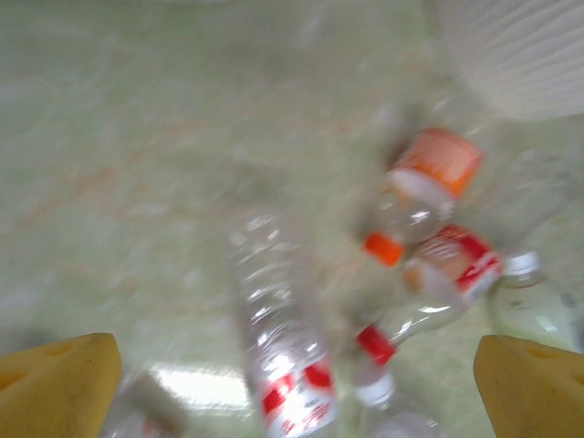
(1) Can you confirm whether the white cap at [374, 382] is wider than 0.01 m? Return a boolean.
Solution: True
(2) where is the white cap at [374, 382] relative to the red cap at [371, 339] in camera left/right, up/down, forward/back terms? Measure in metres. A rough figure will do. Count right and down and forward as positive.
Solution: [+0.00, +0.03, -0.01]
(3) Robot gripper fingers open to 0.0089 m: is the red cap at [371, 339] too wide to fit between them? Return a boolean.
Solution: True
